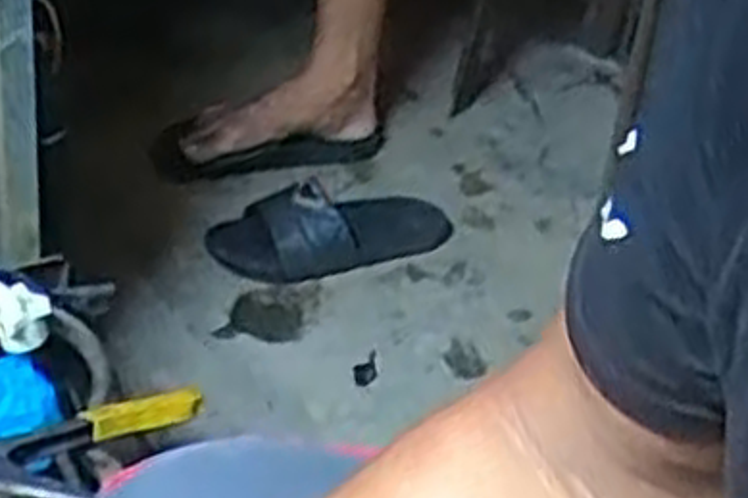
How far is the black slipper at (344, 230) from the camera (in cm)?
139.3
